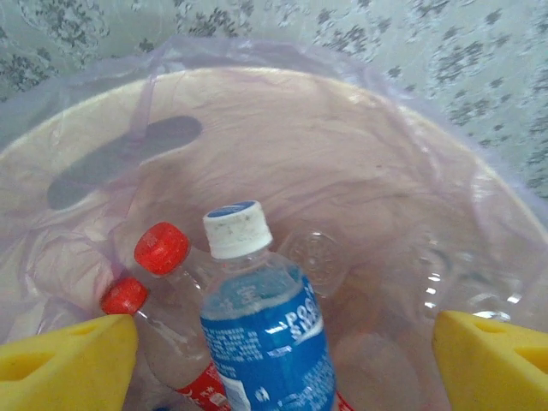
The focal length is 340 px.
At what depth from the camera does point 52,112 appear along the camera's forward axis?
14.0 cm

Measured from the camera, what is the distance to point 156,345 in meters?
0.251

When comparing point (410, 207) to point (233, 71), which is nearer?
point (233, 71)

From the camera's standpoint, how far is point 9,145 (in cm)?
13.3

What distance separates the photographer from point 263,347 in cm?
15.0

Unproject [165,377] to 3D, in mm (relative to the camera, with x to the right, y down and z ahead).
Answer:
(-85, 129, 252)

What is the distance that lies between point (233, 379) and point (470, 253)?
0.135 meters

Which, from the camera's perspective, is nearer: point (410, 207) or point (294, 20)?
point (410, 207)

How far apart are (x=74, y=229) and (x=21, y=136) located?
0.062 m

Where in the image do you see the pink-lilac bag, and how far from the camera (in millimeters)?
[359, 172], 217 millimeters

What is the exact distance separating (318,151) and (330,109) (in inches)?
1.36

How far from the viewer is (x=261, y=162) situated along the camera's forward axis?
8.86 inches

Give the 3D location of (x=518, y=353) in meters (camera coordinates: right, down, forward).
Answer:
(0.048, 0.030, 0.067)

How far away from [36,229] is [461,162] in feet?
0.697

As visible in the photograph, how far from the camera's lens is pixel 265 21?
0.275m

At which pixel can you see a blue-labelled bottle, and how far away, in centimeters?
(265, 334), 15.0 centimeters

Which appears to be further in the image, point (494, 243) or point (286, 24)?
point (286, 24)

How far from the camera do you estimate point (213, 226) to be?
0.532 ft

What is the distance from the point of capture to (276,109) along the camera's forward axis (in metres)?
0.190
